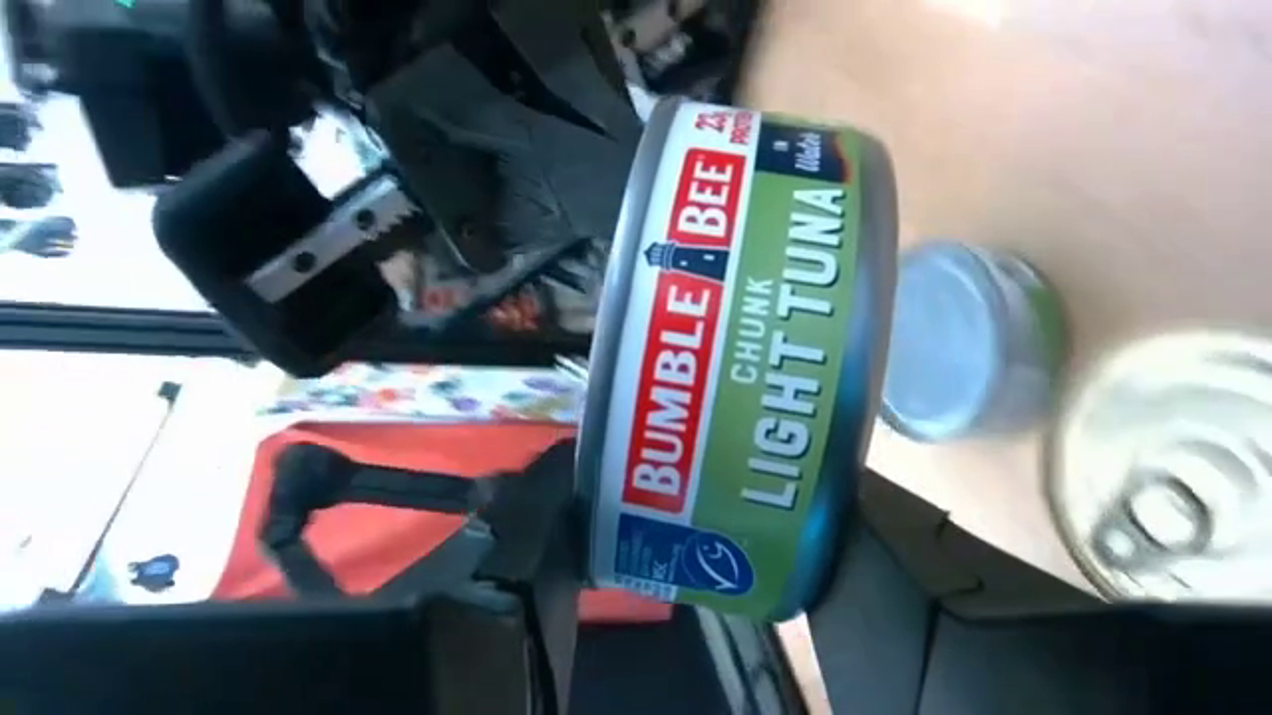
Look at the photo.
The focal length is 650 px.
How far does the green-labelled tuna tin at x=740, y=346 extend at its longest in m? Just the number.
0.067
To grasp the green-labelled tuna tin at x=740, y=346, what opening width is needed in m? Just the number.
0.034
